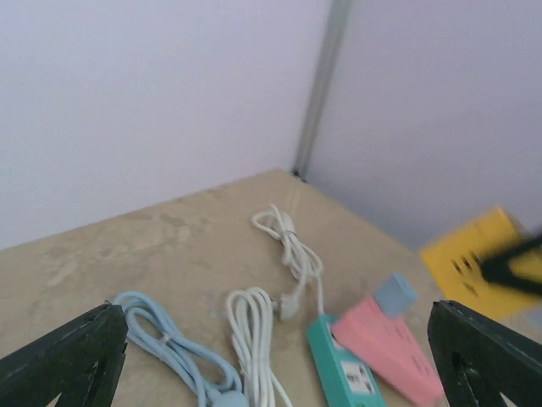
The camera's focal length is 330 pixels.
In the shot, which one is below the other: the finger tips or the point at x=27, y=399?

the point at x=27, y=399

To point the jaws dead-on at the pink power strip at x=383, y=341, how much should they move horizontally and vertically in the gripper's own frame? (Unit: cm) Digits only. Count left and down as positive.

-12.3, 23.1

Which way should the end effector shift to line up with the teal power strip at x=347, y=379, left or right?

right

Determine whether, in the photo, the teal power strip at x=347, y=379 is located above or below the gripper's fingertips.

below

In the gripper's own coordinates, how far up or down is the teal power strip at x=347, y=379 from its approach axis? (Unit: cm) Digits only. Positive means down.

24.2

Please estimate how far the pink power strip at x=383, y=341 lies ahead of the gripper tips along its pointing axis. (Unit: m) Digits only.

0.201

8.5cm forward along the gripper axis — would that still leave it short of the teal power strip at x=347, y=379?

yes

